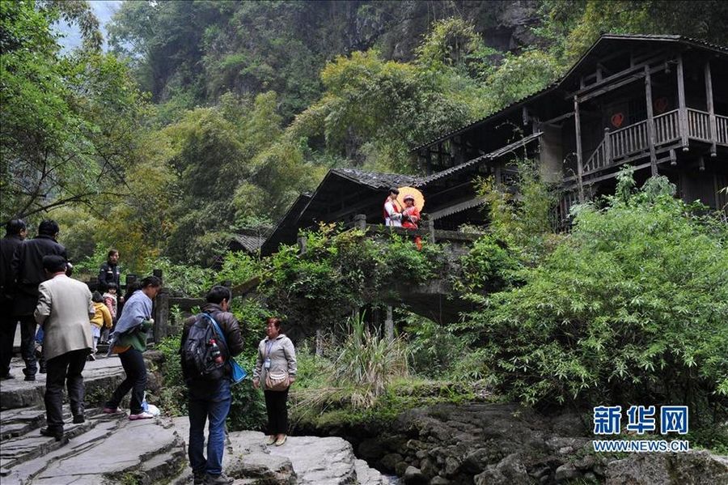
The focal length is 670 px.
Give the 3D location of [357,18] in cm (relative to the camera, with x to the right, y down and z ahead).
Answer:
(-44, -1437, 4309)

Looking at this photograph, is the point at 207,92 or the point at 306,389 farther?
the point at 207,92

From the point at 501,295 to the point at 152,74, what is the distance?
49.2 meters

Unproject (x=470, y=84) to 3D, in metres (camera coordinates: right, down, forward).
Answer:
(5.14, -7.62, 32.44)

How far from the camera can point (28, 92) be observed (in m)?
10.6

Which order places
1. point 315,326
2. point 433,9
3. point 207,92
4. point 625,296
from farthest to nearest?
point 207,92, point 433,9, point 315,326, point 625,296

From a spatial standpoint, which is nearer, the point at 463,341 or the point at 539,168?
the point at 463,341

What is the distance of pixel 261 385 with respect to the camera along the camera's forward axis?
8727 mm

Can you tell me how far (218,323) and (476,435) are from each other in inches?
237

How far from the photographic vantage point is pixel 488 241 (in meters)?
13.3

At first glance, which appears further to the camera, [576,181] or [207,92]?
[207,92]

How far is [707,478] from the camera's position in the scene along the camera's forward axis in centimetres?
829

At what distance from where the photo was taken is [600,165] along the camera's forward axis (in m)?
19.4

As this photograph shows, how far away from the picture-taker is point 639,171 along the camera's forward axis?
1852 centimetres

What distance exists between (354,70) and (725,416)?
23309mm

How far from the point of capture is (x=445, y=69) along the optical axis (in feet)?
105

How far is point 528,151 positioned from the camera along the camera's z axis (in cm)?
2111

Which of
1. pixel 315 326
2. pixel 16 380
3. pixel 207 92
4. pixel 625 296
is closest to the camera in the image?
pixel 16 380

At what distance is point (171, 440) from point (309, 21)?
141 feet

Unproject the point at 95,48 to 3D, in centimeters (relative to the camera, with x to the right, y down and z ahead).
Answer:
(-755, -544, 1892)

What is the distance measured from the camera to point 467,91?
31.1 m

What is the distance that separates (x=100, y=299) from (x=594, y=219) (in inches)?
315

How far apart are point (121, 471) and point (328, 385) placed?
274 inches
